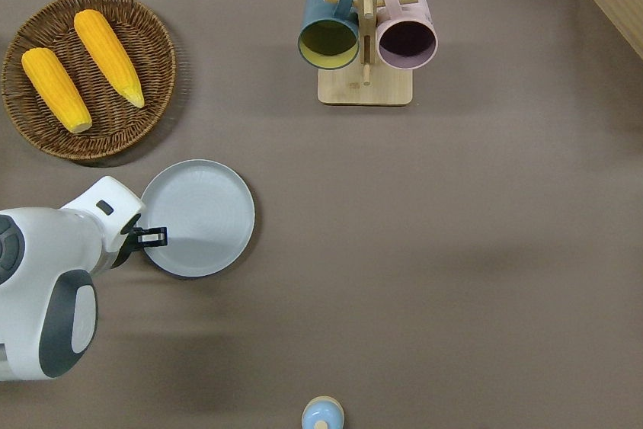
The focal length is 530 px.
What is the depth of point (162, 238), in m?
0.754
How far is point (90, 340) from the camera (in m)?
0.574
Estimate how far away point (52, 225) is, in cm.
54.2
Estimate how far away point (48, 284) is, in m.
0.528
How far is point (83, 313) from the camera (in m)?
0.558
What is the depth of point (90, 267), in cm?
61.2
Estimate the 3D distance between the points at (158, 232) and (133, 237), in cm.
4.1
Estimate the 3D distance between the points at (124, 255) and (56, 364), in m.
0.190
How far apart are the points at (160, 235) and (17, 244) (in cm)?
26.1
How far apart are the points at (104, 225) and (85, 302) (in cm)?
10.4
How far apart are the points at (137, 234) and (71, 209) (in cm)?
12.2
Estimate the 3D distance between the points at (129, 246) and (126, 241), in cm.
0.9
